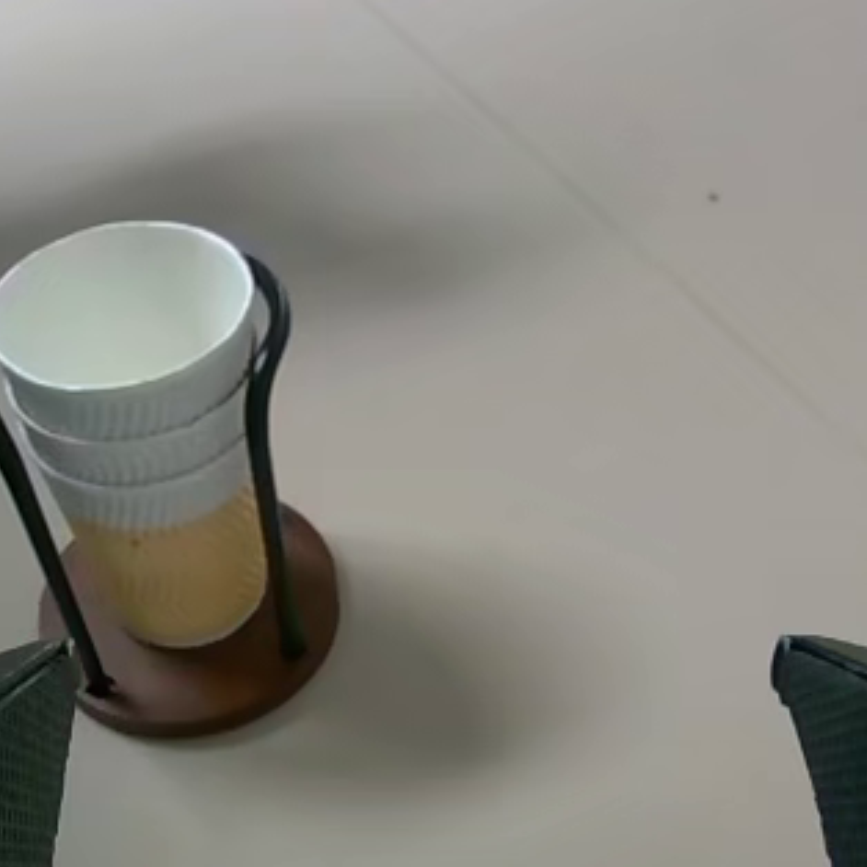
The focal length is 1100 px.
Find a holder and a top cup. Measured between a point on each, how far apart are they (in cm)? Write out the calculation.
Holder: at (156, 691), depth ~ 35.5 cm
Top cup: at (139, 283), depth ~ 29.6 cm
Difference in the image plane ~ 11.8 cm
Depth difference = 35.5 - 29.6 = 5.9 cm
Distance = sqrt(difference in the image plane**2 + depth difference**2) = sqrt(11.8**2 + 5.9**2) = 13.2 cm
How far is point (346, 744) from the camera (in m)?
0.347
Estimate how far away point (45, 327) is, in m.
0.292
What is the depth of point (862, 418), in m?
0.427
